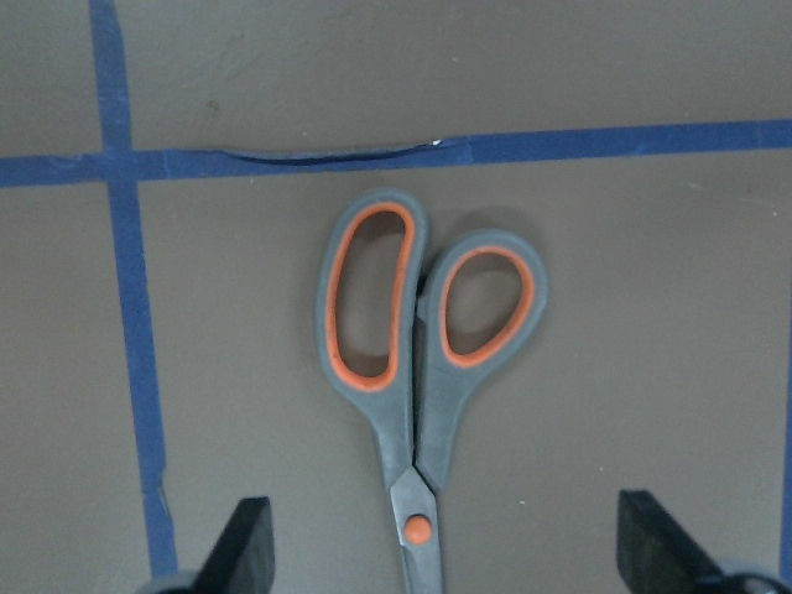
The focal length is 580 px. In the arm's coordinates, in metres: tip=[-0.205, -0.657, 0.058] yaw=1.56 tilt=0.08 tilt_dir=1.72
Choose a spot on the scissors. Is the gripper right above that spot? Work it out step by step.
Scissors: at (416, 463)
Spot straight below the gripper: (424, 452)
Error right in the image ≈ -0.003 m
Error up in the image ≈ -0.005 m
Image right, in the arm's axes = (cos(yaw), sin(yaw)) = (cos(1.56), sin(1.56)) = (0.011, 1.000)
Image up, in the arm's axes = (-sin(yaw), cos(yaw)) = (-1.000, 0.011)
Move = error right × image right + error up × image up = -0.003 × (0.011, 1.000) + (-0.005) × (-1.000, 0.011) = (0.005, -0.003) m
Target = tip + move = (-0.205, -0.657) + (0.005, -0.003) = (-0.200, -0.660) m
Distance to move = √(0.005² + (-0.003)²) = 0.006 m
Lined up (within 0.02 m)? 0.006 < 0.02, so yes
